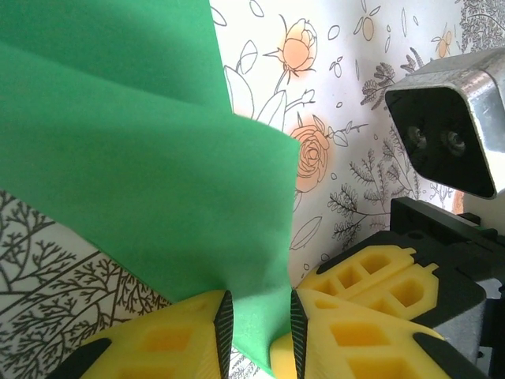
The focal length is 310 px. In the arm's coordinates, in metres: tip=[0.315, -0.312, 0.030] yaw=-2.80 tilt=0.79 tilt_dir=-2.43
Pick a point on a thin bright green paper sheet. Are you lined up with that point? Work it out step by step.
Thin bright green paper sheet: pixel (143, 142)
Spot straight below the gripper: (244, 293)
Error right in the picture ≈ -0.029 m
Error up in the picture ≈ 0.050 m
Picture right, in the arm's axes = (cos(yaw), sin(yaw)) = (cos(-2.80), sin(-2.80)) = (-0.942, -0.335)
Picture up, in the arm's axes = (-sin(yaw), cos(yaw)) = (0.335, -0.942)
Move = error right · picture right + error up · picture up = -0.029 · (-0.942, -0.335) + 0.050 · (0.335, -0.942) = (0.044, -0.037) m
New position = tip + move = (0.315, -0.312) + (0.044, -0.037) = (0.359, -0.349) m
Length of the move = √(0.044² + (-0.037)²) = 0.057 m
Lined up (within 0.02 m)? 0.057 ≥ 0.02, so no
